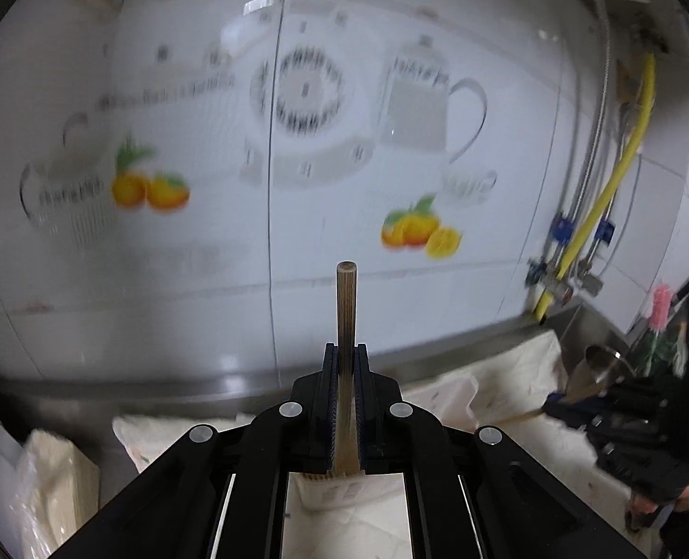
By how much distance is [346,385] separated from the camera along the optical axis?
0.122 metres

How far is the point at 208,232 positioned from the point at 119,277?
0.092m

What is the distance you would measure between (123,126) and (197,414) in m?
0.276

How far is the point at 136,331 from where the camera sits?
0.221 m

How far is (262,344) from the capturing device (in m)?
0.278

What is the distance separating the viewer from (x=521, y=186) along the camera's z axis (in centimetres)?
28.3

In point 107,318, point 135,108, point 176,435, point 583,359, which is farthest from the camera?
point 583,359

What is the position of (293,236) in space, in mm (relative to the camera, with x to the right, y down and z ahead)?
(-41, -35, 230)

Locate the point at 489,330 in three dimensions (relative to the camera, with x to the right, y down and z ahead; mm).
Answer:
(218, 77, 393)

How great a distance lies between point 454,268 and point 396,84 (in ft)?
0.679

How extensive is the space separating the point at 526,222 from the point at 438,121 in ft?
0.650

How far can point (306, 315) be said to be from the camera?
10.93 inches

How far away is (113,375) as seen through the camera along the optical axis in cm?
23.3

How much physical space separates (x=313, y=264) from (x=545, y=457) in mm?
442

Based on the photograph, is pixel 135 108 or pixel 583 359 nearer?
pixel 135 108

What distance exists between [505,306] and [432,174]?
270mm

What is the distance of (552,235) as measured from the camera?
1.110 feet

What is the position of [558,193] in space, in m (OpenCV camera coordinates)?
(0.299, -0.121, 0.312)

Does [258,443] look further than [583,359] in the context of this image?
No

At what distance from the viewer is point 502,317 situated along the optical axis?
1.350 feet

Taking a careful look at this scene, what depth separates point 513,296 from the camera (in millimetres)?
393

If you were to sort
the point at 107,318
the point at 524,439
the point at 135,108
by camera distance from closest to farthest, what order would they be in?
the point at 135,108
the point at 107,318
the point at 524,439

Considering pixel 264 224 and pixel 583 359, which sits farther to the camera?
pixel 583 359
